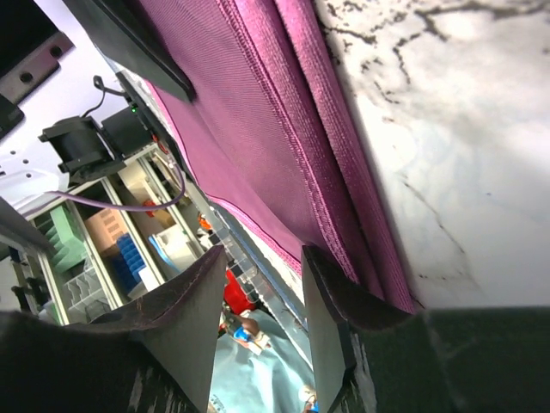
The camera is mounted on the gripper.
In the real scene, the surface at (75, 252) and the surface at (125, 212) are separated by 0.4 m, point to point.
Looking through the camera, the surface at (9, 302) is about 2.6 m away.
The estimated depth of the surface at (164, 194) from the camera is 2.6 m.
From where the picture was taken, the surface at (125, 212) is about 2.5 m away.
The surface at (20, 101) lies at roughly 0.2 m from the camera.
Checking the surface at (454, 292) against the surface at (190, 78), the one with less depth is the surface at (454, 292).
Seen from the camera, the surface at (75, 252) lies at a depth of 2.4 m.
